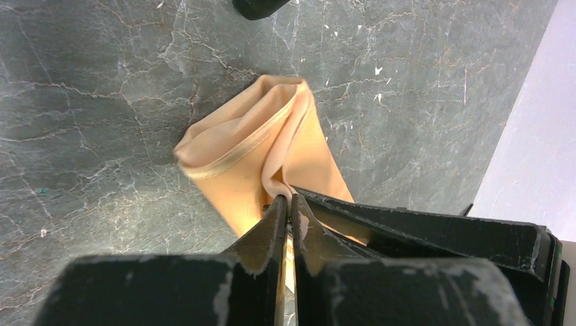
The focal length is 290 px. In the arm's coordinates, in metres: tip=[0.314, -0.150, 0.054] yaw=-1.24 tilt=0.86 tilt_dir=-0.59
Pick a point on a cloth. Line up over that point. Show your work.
Cloth: pixel (253, 149)
Spot straight below the gripper: (238, 172)
Gap right in the image ≈ -0.008 m (measured in the arm's xy plane; from this camera angle, the point appears right of the landing spot)
Gap up in the image ≈ 0.025 m
Image right, in the arm's axes = (cos(yaw), sin(yaw)) = (cos(-1.24), sin(-1.24)) = (0.325, -0.946)
Image up, in the arm's axes = (-sin(yaw), cos(yaw)) = (0.946, 0.325)
Move = gap right × image right + gap up × image up = -0.008 × (0.325, -0.946) + 0.025 × (0.946, 0.325) = (0.021, 0.016) m
Target = tip + move = (0.314, -0.150) + (0.021, 0.016) = (0.335, -0.134) m
Length of the move = √(0.021² + 0.016²) = 0.026 m
Already lined up (within 0.02 m)? 0.026 ≥ 0.02, so no
